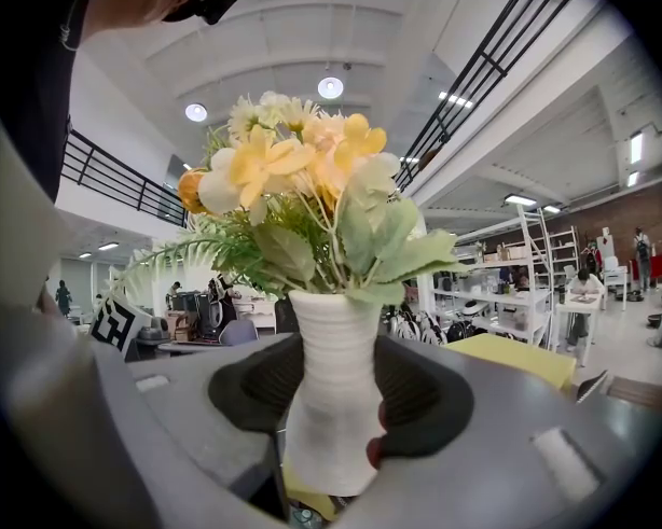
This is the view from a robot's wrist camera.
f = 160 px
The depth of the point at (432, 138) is 245 cm.
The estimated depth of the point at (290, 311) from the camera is 168 cm.
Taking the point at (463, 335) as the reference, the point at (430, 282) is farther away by 131 cm.
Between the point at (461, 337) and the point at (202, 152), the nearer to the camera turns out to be the point at (461, 337).
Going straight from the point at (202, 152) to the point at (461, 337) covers 795 cm.
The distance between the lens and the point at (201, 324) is 293 cm.
